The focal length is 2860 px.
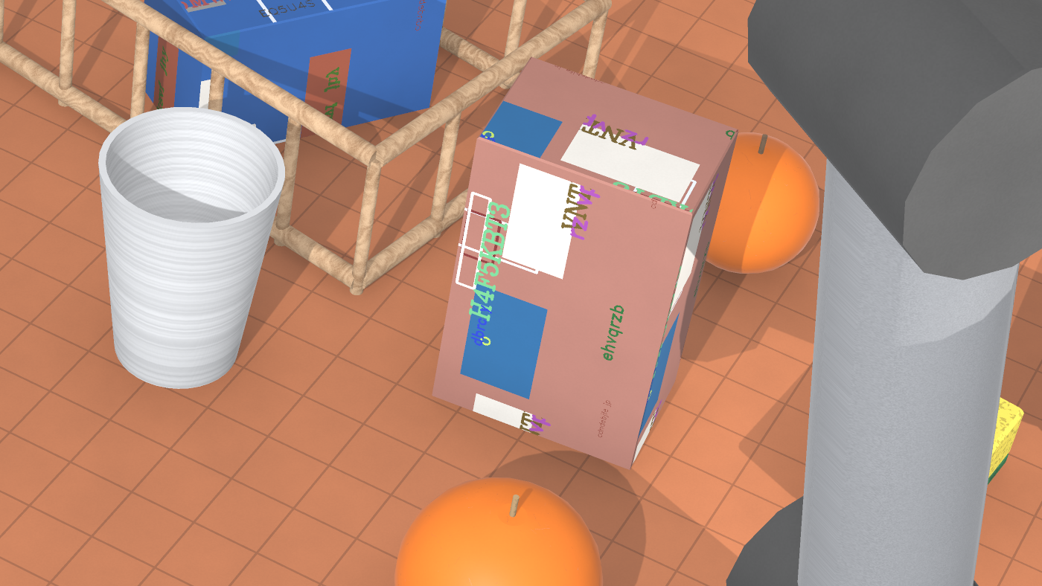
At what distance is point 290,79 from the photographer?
53.69 inches

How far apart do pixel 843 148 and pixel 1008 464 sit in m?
0.550

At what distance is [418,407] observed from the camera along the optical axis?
49.98 inches

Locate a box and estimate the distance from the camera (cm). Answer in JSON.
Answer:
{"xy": [580, 259], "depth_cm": 119.5}

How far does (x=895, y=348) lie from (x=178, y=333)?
1.539 feet

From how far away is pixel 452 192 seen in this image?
138.1 cm

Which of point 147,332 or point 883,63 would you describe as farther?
point 147,332

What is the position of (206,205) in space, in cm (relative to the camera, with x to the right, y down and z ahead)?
(-13.8, -3.8, 126.0)

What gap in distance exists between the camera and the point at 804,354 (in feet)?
4.371

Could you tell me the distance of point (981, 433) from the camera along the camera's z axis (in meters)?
0.877

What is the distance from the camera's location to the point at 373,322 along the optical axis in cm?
130.6

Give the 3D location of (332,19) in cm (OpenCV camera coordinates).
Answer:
(-8.9, -12.9, 135.1)

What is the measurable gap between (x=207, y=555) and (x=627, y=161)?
23.9 cm

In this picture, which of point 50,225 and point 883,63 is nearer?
point 883,63

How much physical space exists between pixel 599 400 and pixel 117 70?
33.0 centimetres

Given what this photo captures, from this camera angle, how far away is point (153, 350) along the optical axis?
123.9cm

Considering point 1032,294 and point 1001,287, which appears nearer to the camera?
point 1001,287

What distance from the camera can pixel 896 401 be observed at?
0.852 metres
